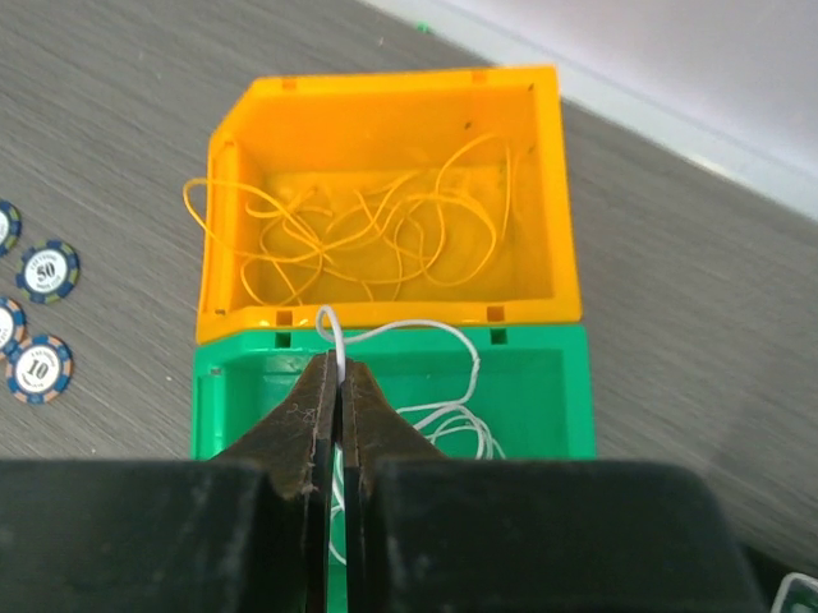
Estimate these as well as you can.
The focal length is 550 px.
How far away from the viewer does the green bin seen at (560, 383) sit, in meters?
0.223

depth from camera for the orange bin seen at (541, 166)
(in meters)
0.240

